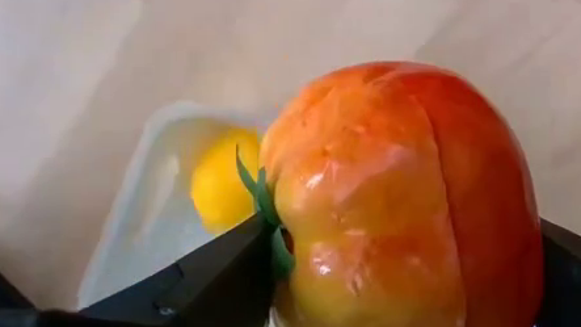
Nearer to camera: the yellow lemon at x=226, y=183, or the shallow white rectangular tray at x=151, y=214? The yellow lemon
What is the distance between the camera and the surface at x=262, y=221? 9.9 cm
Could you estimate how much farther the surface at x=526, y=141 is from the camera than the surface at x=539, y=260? 14.4 cm
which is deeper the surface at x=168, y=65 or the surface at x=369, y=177 The surface at x=168, y=65
